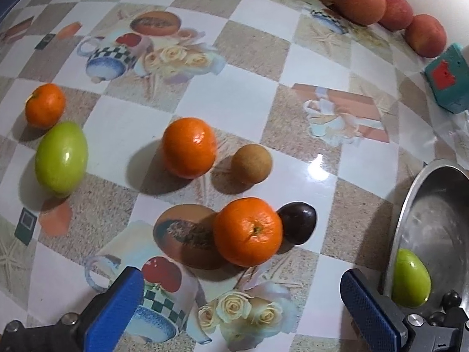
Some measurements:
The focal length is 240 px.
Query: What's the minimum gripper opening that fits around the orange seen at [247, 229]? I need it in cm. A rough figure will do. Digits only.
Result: 4
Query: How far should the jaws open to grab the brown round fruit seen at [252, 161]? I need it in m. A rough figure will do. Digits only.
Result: 0.03
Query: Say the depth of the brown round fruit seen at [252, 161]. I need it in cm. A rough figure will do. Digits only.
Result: 14
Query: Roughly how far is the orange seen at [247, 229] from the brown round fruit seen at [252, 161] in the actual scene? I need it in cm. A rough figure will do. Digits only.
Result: 4
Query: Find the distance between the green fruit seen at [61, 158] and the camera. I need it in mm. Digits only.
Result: 110
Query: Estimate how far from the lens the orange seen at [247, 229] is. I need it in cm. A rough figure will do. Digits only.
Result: 12
